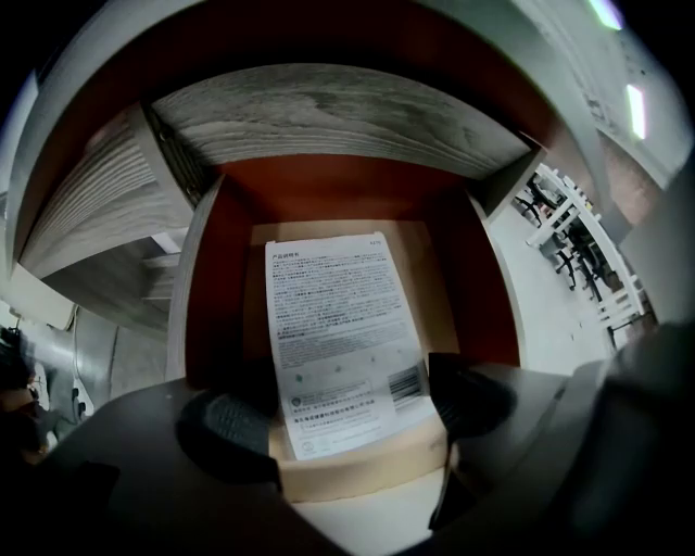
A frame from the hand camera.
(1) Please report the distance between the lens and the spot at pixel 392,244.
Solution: 14.5 centimetres
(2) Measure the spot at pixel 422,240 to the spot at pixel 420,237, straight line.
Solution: 0.4 centimetres
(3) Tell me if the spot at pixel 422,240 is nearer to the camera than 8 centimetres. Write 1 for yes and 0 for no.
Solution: 0
